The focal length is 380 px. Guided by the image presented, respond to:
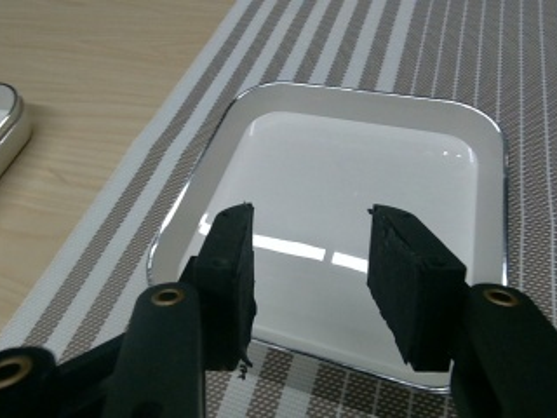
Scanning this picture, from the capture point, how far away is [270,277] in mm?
181

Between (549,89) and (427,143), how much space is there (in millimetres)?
90

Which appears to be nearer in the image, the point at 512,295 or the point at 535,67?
the point at 512,295

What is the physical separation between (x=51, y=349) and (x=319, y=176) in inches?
6.20

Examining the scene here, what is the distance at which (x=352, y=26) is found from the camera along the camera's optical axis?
0.948ft

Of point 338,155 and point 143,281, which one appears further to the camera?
point 338,155

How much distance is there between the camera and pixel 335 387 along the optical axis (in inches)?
5.92

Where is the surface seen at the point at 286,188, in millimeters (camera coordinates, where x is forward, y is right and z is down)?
(209, 4, -11)

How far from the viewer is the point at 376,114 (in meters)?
0.233

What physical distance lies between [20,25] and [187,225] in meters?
0.308

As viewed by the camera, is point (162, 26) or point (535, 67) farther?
point (162, 26)

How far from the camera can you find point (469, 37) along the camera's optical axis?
0.872 ft

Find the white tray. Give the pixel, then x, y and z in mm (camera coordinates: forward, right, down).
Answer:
(364, 157), at (216, 49, -29)

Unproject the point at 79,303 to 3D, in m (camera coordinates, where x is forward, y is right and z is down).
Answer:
(0.185, -0.098, 0.047)

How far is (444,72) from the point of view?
0.249 m

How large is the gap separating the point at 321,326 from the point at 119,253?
0.368 feet

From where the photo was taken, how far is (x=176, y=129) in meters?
0.248

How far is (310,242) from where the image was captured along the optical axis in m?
0.189
